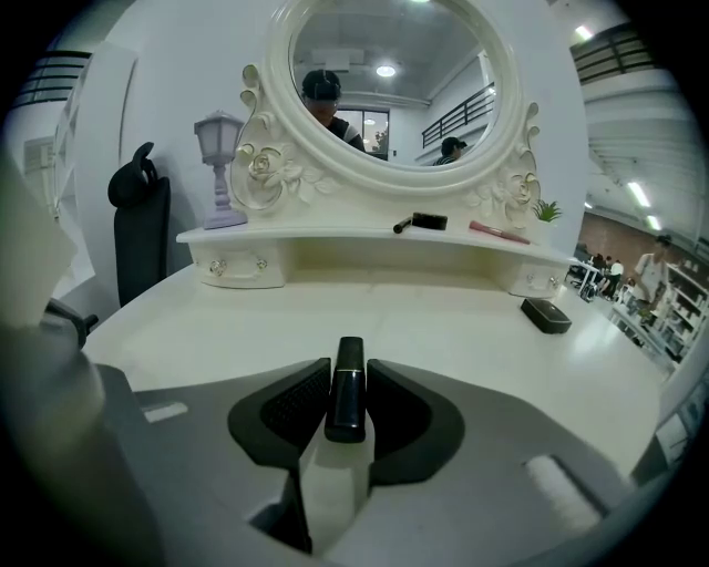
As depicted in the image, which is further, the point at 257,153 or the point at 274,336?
the point at 257,153

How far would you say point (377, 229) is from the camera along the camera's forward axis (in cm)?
19.3

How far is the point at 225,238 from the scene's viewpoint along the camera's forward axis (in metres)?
0.181

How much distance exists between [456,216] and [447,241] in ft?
0.461

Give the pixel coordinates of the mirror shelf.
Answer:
(331, 249)

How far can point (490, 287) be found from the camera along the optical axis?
0.836 feet

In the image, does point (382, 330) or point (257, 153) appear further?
point (257, 153)

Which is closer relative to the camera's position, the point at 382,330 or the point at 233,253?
the point at 382,330

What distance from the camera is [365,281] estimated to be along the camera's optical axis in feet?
0.858

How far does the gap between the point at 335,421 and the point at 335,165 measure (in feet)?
1.044

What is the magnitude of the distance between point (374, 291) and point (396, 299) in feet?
0.106

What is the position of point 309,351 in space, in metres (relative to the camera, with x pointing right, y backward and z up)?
(-0.039, -0.141, -0.065)

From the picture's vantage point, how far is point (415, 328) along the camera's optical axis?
0.170 metres

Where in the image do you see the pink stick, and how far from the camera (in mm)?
(497, 233), 221 mm

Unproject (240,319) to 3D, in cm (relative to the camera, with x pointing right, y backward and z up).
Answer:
(-13.0, -17.1, -4.6)

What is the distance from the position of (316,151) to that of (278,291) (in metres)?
0.235

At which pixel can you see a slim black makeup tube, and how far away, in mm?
[346,408], 87 mm

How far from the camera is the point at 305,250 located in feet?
1.029

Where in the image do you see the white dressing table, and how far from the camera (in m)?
(443, 331), 0.164 m

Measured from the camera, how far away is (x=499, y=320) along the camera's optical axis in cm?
17.4

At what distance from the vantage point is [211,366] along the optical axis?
112 millimetres
